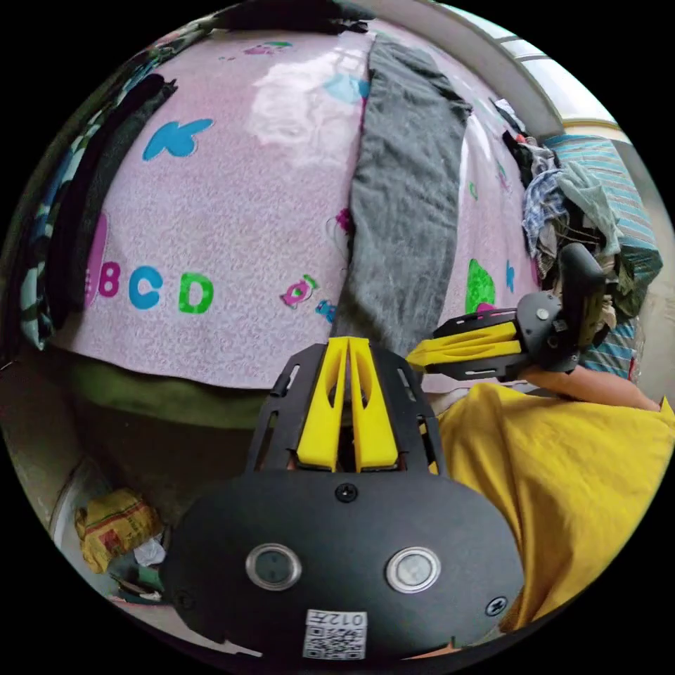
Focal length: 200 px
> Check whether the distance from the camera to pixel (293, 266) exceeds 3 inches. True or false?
True
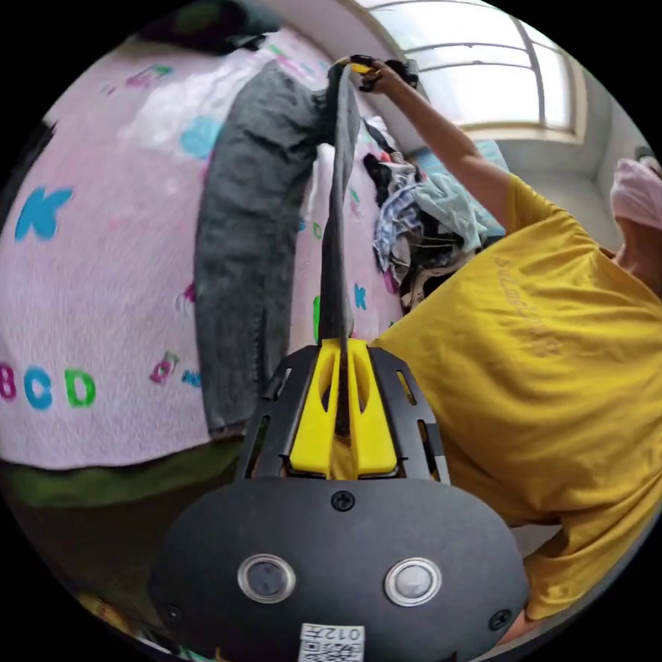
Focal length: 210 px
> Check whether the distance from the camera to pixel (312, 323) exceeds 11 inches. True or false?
True
